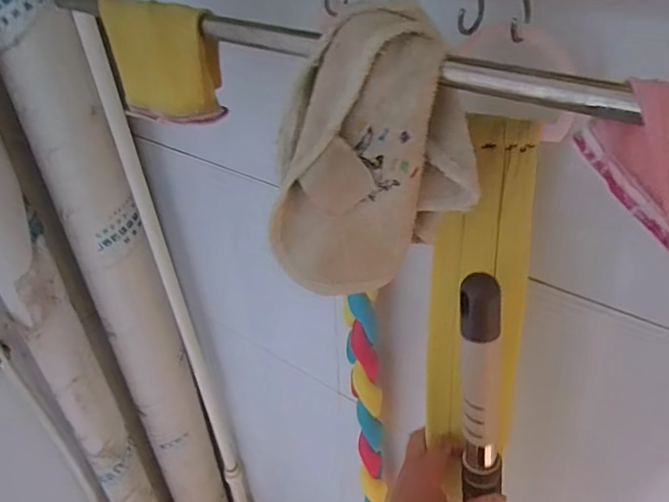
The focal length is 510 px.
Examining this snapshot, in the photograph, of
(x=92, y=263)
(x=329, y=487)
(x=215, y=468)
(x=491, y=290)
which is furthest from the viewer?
(x=329, y=487)

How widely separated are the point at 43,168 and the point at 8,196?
0.197 feet

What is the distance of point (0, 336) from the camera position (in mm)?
765

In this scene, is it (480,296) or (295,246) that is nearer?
(295,246)

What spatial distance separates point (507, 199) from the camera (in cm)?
36.8

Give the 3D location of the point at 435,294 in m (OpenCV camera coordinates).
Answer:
(0.085, 0.037, 0.424)

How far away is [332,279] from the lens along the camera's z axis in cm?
31.5

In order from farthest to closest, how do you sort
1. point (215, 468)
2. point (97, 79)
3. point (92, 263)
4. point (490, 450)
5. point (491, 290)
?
point (215, 468), point (92, 263), point (97, 79), point (490, 450), point (491, 290)

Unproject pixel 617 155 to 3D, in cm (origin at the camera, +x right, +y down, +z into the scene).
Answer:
(13.1, -4.4, 23.7)

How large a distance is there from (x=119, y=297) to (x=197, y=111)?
1.621 feet

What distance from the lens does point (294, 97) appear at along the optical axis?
0.295 metres

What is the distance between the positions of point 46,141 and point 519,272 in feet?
1.881

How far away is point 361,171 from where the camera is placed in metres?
0.292

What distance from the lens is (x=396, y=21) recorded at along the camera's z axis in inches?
10.59

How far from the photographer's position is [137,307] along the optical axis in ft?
2.686

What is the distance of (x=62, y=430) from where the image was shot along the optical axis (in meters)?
0.895

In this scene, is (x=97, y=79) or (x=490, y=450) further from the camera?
(x=97, y=79)

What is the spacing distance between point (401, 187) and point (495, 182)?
0.108m

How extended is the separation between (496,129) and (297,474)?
106.0 cm

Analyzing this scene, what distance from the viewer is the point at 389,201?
0.976 feet

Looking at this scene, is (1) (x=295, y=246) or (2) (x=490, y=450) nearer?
(1) (x=295, y=246)

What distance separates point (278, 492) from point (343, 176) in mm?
1090

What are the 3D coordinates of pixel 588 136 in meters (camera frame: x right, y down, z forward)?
(0.120, -0.054, 0.241)
